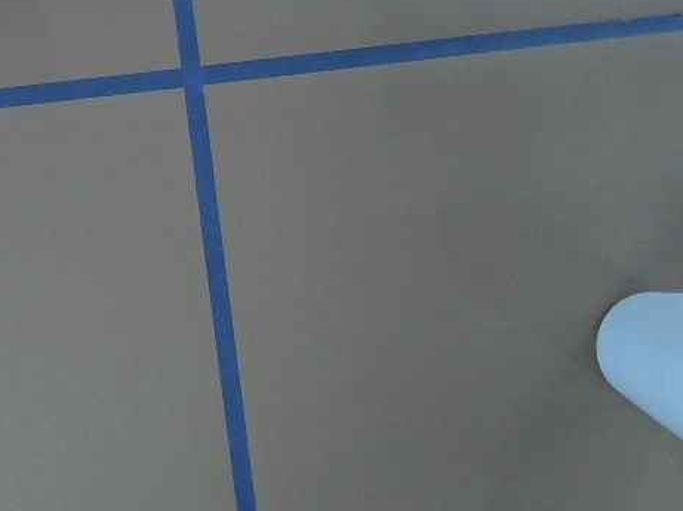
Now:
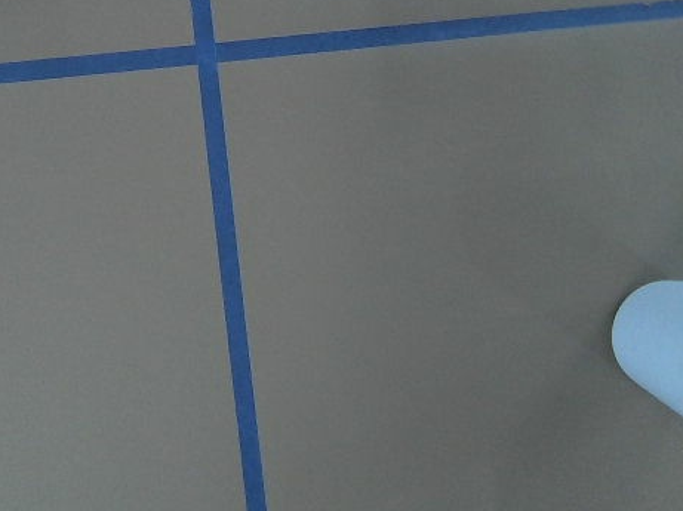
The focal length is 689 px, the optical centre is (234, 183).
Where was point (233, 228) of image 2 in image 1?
[221, 247]
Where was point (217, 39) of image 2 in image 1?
[202, 62]
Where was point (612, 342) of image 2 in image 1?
[597, 354]
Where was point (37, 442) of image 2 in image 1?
[31, 461]
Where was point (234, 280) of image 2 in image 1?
[223, 298]
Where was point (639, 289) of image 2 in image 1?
[622, 301]
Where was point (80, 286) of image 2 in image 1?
[72, 307]
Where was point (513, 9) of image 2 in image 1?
[493, 28]
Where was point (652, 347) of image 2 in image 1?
[634, 359]
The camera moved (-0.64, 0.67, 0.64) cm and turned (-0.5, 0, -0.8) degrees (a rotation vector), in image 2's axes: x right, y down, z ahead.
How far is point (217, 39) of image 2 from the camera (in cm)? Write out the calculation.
In image 1: (202, 62)
Lens distortion: small
Corrected for the turn = (202, 62) rotated by (0.5, 0, 0.8) degrees = (204, 55)
Disparity in y = 55 - 39 = 16 px
Pixels from centre = 55 - 183 = -128 px
Depth = (focal length × move down - pixels from centre × move ahead) / disparity = (689 × 0.67 - (-128) × 0.64) / 16 = (461.63 - (-81.92)) / 16 = 543.55 / 16 = 34.0 cm
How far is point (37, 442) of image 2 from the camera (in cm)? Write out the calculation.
In image 1: (31, 461)
Lens distortion: small
Corrected for the turn = (31, 461) rotated by (0.5, 0, 0.8) degrees = (28, 451)
Disparity in x = 28 - 37 = -9 px, too small to triangulate
Depth by eye ≈ 34.2 cm
